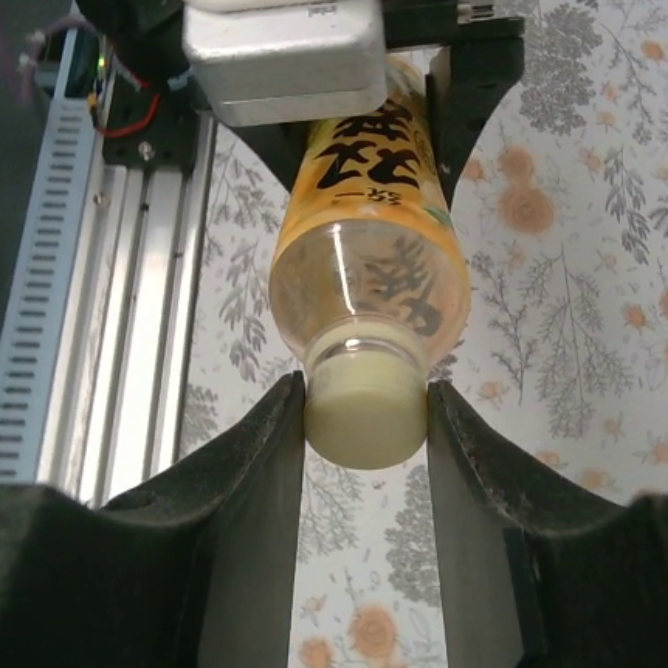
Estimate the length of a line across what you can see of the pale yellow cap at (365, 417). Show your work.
True size ~ 3.6 cm
Opposite edges: (365, 323), (365, 468)
Size in the image = 468 - 323 = 145 px
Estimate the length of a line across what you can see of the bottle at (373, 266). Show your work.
True size ~ 5.5 cm
Opposite edges: (271, 290), (459, 246)
Size in the image = sqrt((459 - 271)**2 + (290 - 246)**2) = 193 px
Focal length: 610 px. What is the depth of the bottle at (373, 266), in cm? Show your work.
Distance from the camera = focal length * true size / size in the image = 610 * 5.5 / 193 = 17.4 cm
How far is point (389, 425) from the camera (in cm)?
14.1
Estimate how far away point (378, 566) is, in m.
0.405
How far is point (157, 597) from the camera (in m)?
0.053
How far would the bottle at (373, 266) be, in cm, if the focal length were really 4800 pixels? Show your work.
Distance from the camera = focal length * true size / size in the image = 4800 * 5.5 / 193 = 136.8 cm
